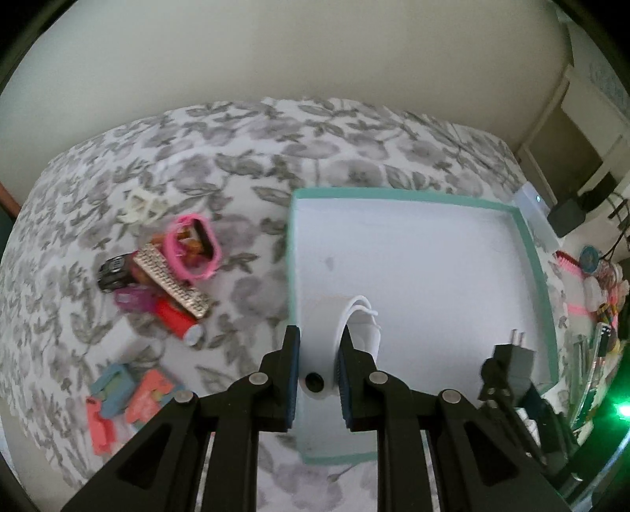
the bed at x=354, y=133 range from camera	30 cm
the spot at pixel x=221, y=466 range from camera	4 cm
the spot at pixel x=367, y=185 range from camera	26 cm
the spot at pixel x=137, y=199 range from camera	22 cm
